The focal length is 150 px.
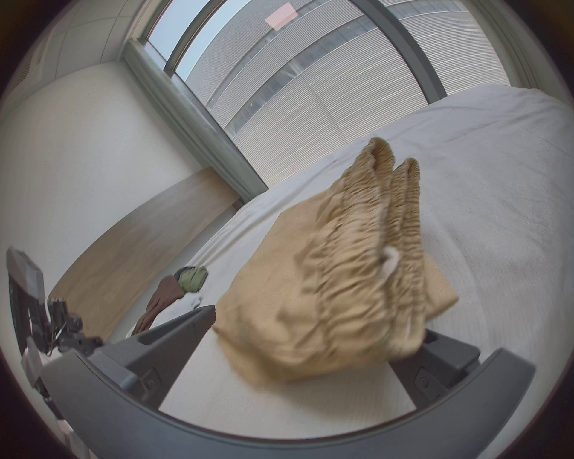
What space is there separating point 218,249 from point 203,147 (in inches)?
38.46

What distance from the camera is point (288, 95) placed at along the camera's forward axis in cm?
80.4

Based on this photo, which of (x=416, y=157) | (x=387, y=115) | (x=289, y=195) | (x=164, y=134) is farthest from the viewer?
(x=164, y=134)

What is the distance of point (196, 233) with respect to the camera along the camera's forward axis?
95.5 cm

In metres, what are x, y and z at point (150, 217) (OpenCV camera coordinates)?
(-0.837, -0.081, 0.765)

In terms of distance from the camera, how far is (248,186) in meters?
1.222

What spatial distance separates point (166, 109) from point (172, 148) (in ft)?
1.249

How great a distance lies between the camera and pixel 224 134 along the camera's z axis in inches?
42.90

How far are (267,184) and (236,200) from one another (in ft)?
1.012

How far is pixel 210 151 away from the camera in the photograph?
108.5 cm

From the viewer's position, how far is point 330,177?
0.420 metres

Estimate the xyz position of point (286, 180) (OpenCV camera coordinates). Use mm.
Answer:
(1, -328, 1000)

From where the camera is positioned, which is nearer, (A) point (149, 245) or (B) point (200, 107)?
(A) point (149, 245)

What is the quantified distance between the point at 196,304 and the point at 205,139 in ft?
3.952

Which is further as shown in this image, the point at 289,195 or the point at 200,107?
the point at 200,107

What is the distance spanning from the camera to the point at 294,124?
910mm

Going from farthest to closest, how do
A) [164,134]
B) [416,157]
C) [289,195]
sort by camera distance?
1. [164,134]
2. [289,195]
3. [416,157]

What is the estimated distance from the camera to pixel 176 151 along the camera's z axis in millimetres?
1058

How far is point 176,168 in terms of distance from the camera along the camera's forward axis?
1.030m

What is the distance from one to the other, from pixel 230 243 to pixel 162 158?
3.531 feet

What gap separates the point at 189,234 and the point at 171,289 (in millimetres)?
653

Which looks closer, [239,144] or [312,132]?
[312,132]

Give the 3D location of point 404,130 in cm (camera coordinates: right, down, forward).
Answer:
(37.0, -31.1, 35.8)
